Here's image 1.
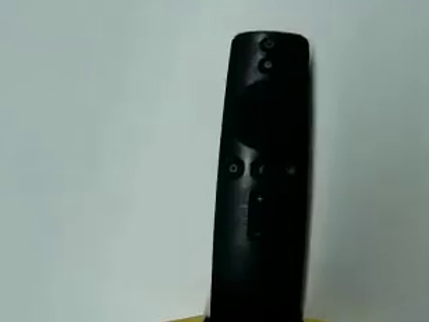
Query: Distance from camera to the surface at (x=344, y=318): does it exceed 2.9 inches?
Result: Yes
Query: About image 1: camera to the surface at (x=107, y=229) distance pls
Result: 5.5 inches
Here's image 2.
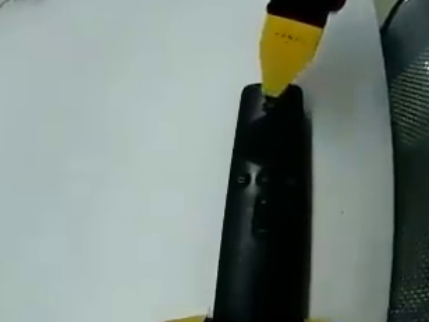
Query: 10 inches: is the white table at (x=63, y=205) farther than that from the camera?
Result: No
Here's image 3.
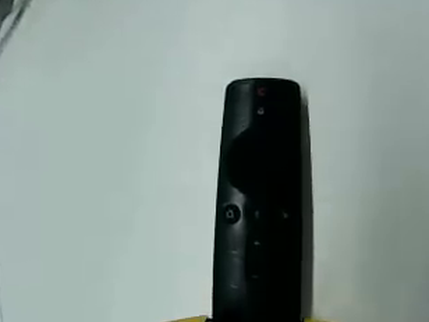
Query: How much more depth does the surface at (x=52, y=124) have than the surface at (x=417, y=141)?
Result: 3.3 inches
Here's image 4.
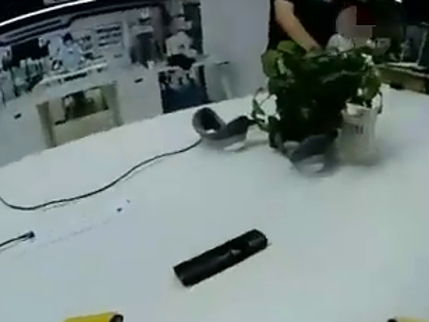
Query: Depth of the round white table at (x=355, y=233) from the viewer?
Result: 16.9 inches
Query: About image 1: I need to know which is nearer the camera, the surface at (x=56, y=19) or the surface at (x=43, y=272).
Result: The surface at (x=43, y=272)
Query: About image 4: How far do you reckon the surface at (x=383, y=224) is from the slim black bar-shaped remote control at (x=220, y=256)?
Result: 11.1 inches
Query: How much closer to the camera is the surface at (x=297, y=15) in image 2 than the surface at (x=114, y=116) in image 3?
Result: 3.0 inches
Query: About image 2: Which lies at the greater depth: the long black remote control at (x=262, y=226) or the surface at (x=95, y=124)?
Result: The surface at (x=95, y=124)
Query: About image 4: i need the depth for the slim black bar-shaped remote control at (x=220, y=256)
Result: 16.2 inches
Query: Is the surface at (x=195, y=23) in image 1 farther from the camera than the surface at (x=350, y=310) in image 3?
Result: Yes
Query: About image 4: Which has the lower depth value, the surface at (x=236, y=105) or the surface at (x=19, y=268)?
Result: The surface at (x=19, y=268)
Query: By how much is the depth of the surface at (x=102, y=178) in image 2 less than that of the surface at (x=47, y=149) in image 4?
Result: 31.6 inches
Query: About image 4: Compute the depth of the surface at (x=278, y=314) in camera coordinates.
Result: 12.6 inches
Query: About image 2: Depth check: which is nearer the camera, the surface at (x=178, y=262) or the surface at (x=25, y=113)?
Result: The surface at (x=178, y=262)
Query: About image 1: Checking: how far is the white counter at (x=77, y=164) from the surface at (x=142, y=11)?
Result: 3.8 inches
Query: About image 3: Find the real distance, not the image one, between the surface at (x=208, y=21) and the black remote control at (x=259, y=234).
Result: 5.5 inches
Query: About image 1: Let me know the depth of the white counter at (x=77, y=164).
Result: 5.9 inches
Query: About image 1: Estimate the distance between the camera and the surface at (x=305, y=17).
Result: 5.5 inches
